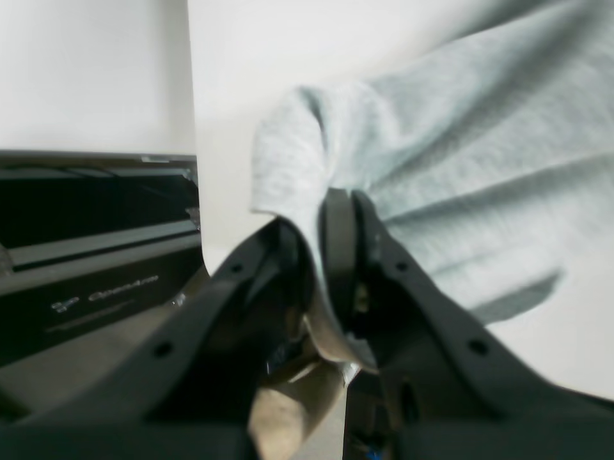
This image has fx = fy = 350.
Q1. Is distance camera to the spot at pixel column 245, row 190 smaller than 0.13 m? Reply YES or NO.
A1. NO

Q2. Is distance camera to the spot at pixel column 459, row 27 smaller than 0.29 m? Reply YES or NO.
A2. YES

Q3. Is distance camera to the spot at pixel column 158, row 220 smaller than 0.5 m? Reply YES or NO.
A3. NO

